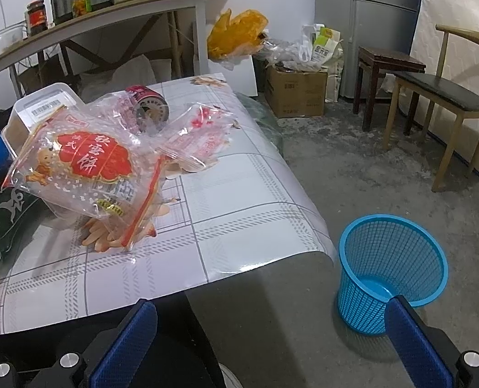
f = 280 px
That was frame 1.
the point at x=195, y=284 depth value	19 cm.
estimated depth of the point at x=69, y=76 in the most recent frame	165 cm.
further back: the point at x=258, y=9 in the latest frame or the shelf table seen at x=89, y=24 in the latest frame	The point at x=258, y=9 in the latest frame.
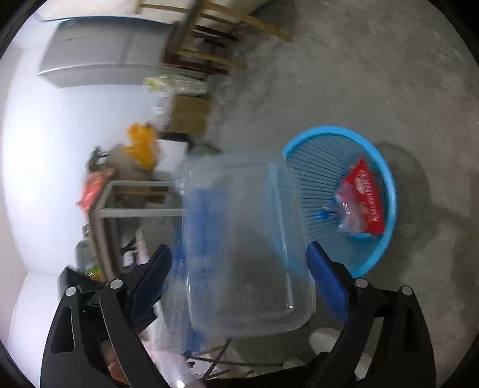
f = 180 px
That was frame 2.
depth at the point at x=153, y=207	137 cm.
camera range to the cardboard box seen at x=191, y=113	121 cm.
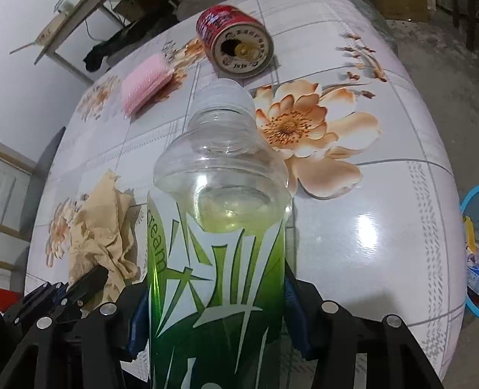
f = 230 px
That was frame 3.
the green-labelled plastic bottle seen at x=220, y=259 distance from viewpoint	7 cm.
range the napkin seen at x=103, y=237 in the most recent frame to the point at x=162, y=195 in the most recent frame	12 cm.
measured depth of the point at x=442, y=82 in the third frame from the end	97 cm.
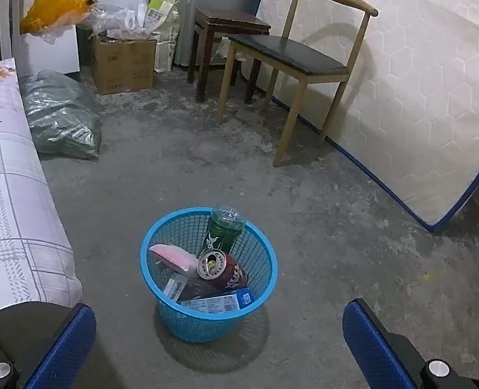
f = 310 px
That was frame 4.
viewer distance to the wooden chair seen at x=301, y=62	98 cm.
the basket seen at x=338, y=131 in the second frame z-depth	21 cm.
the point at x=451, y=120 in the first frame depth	120 cm.
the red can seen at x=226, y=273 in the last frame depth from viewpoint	53 cm.
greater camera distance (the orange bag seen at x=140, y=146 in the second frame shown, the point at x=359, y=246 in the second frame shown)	The orange bag seen at x=140, y=146 in the second frame shown.
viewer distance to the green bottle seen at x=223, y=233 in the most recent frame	58 cm.
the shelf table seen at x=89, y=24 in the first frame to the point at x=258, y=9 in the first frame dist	157 cm.
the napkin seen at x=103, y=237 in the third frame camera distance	16 cm.
